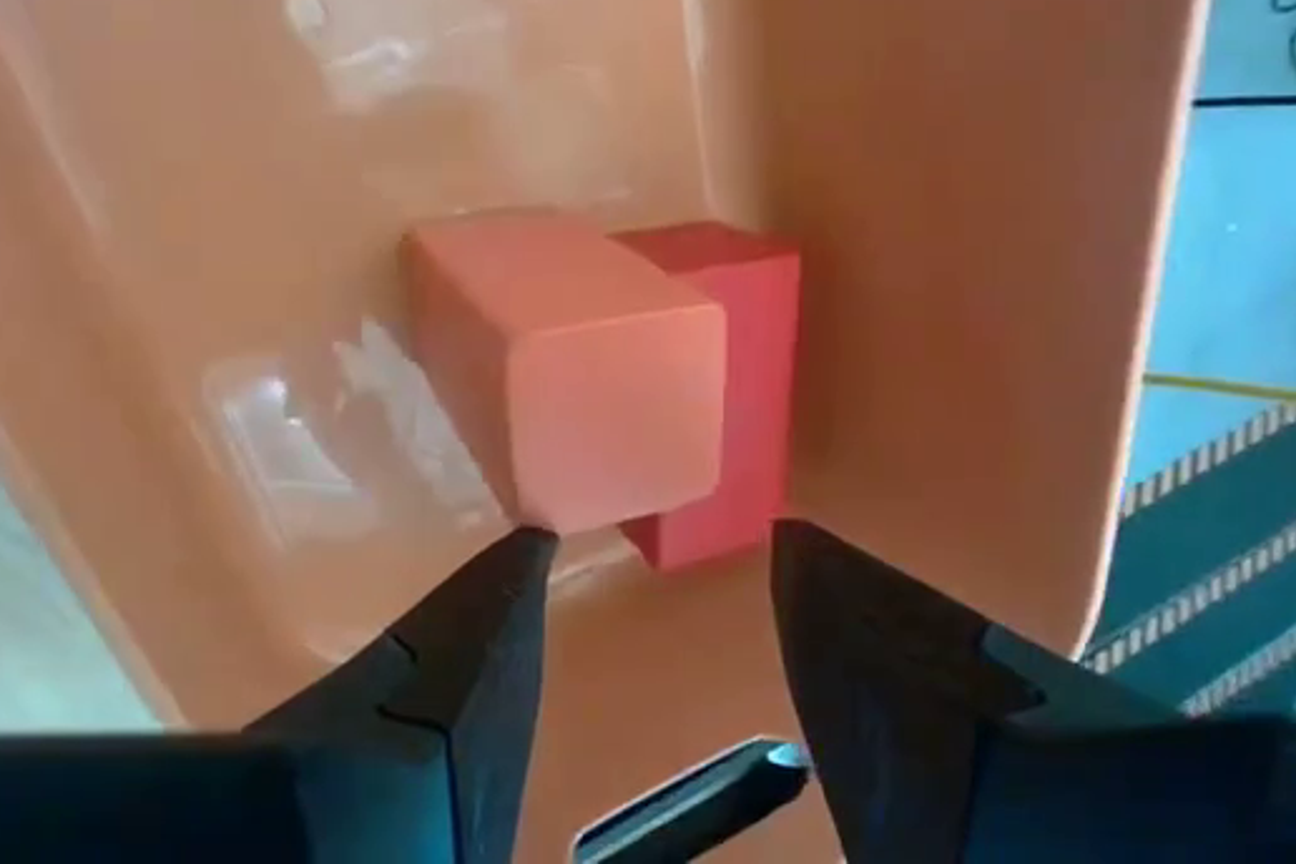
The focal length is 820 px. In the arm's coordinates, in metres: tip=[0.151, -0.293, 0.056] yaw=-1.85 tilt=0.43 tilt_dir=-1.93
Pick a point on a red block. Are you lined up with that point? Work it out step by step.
Red block: at (739, 264)
Where the gripper would land: (630, 540)
Offset right in the image ≈ 0.034 m
Offset up in the image ≈ 0.029 m
Image right, in the arm's axes = (cos(yaw), sin(yaw)) = (cos(-1.85), sin(-1.85)) = (-0.276, -0.961)
Image up, in the arm's axes = (-sin(yaw), cos(yaw)) = (0.961, -0.276)
Move = offset right * image right + offset up * image up = 0.034 * (-0.276, -0.961) + 0.029 * (0.961, -0.276) = (0.018, -0.041) m
New position = tip + move = (0.151, -0.293) + (0.018, -0.041) = (0.169, -0.334) m
Distance to move = sqrt(0.018^2 + (-0.041)^2) = 0.045 m
Lined up (within 0.02 m)? 0.045 >= 0.02, so no
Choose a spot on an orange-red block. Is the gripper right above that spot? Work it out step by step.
Orange-red block: at (566, 337)
Where the gripper would land: (630, 540)
Offset right in the image ≈ -0.010 m
Offset up in the image ≈ 0.030 m
Image right, in the arm's axes = (cos(yaw), sin(yaw)) = (cos(-1.85), sin(-1.85)) = (-0.276, -0.961)
Image up, in the arm's axes = (-sin(yaw), cos(yaw)) = (0.961, -0.276)
Move = offset right * image right + offset up * image up = -0.010 * (-0.276, -0.961) + 0.030 * (0.961, -0.276) = (0.032, 0.001) m
New position = tip + move = (0.151, -0.293) + (0.032, 0.001) = (0.183, -0.292) m
Distance to move = sqrt(0.032^2 + 0.001^2) = 0.032 m
Lined up (within 0.02 m)? 0.032 >= 0.02, so no
